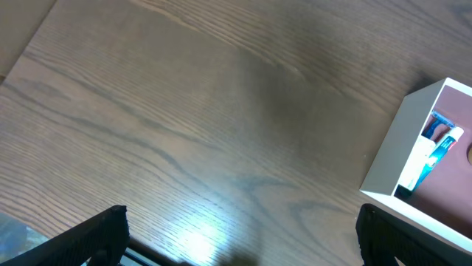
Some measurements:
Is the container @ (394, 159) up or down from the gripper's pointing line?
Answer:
Down.
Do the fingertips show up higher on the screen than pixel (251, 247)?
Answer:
Yes.
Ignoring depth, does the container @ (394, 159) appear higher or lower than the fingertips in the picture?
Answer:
Higher.
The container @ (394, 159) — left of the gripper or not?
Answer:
No.
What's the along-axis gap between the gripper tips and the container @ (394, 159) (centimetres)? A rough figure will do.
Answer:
23cm.
